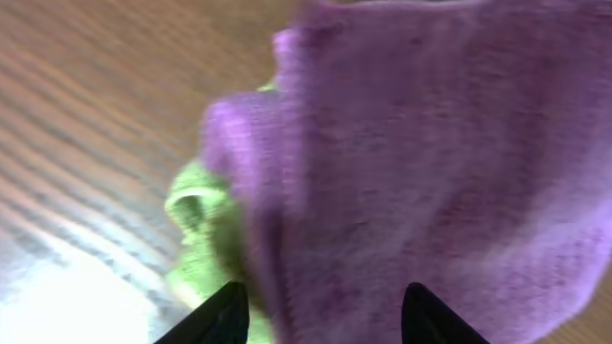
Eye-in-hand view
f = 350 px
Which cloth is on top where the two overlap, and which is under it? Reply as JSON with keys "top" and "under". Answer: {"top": "purple cloth", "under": "green cloth"}
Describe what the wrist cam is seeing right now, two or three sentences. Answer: A crumpled purple cloth fills most of the view, with some green cloth showing along its left side. They're on a brown wood-grain surface with a bright glare at the lower left. Two dark gripper tips stick up from the bottom edge.
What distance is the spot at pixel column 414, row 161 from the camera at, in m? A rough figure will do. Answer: About 0.12m from the camera.
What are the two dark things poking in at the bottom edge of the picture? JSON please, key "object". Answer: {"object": "gripper fingertips"}
